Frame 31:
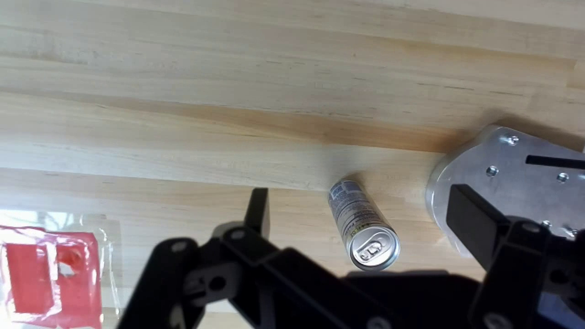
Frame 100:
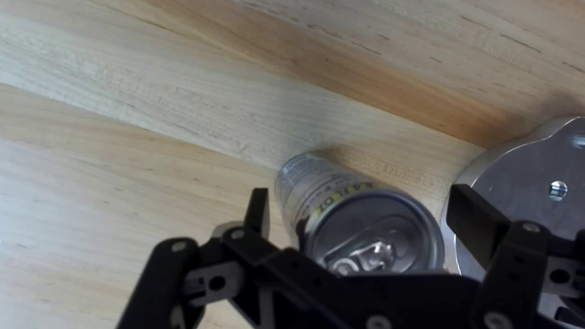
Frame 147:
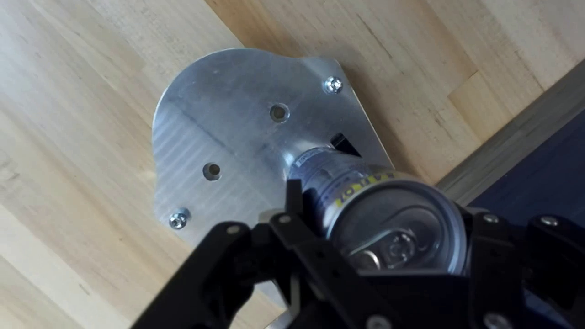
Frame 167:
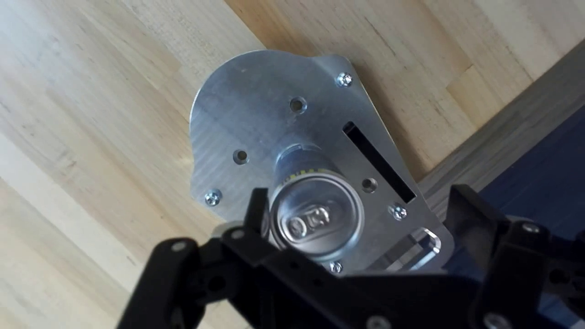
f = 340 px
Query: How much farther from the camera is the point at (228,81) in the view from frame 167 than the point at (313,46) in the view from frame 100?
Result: 5 cm
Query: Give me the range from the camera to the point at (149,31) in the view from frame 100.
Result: 23 cm
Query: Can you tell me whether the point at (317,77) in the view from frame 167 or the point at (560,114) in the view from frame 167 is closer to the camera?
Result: The point at (317,77) in the view from frame 167
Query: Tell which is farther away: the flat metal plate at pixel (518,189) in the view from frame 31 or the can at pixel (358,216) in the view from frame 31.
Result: The flat metal plate
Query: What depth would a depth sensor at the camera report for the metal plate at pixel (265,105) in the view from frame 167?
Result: 30 cm
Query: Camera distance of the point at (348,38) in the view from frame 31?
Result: 40 cm
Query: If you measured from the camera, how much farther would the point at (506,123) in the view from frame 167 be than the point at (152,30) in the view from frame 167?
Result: 75 cm
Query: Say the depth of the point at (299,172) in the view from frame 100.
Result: 21 cm
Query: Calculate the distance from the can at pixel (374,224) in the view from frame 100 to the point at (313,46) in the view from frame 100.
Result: 16 cm
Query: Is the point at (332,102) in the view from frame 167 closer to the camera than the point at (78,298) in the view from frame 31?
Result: Yes
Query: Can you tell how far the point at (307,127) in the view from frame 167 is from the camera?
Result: 31 cm
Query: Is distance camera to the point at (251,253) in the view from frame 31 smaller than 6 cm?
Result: No
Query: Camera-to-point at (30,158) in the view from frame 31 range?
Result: 43 cm
